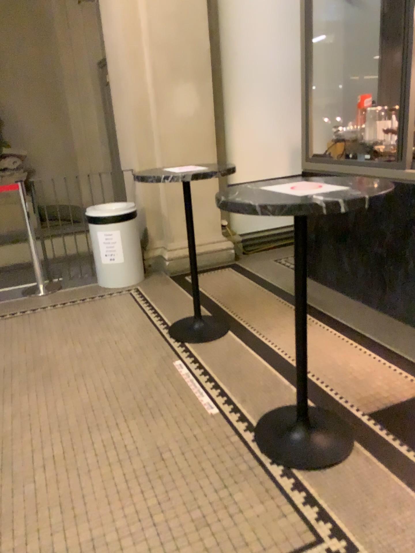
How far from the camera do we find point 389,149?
3416 mm

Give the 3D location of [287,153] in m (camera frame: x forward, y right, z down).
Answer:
(5.00, 0.89, -1.29)

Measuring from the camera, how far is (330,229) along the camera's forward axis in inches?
143

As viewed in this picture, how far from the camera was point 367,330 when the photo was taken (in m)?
2.97

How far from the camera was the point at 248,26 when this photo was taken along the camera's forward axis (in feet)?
14.5

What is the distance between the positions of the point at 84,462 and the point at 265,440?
804 mm

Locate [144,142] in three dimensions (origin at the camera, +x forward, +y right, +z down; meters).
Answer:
(4.31, -0.59, -1.21)

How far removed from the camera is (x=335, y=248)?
11.9ft

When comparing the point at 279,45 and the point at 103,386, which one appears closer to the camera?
the point at 103,386

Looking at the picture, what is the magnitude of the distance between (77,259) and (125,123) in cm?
146

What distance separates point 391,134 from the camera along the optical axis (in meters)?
3.41

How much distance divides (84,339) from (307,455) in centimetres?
184

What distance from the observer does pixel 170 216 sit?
4.41 meters

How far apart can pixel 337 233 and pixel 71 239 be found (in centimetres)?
251

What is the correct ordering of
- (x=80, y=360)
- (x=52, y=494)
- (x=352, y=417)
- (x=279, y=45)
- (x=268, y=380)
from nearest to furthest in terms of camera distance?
(x=52, y=494) → (x=352, y=417) → (x=268, y=380) → (x=80, y=360) → (x=279, y=45)

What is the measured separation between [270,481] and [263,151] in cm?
374

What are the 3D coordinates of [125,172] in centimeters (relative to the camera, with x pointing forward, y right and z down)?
(484, -86, -104)

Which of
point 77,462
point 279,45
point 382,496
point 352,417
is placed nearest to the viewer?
point 382,496

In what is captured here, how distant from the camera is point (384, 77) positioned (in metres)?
3.89

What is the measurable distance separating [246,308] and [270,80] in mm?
2587

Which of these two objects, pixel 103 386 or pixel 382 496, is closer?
pixel 382 496

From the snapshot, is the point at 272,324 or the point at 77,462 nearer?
the point at 77,462

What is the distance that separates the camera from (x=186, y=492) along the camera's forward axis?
178 cm
